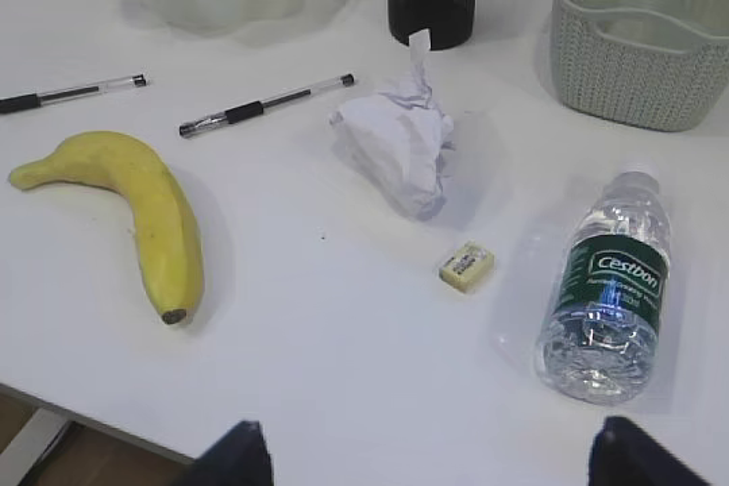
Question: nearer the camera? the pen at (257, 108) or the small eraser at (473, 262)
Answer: The small eraser is in front.

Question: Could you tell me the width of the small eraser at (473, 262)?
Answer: Somewhere near 34 millimetres.

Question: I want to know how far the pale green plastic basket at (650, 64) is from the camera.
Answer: Looks like 484 millimetres.

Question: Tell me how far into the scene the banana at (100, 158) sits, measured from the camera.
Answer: About 454 millimetres from the camera.

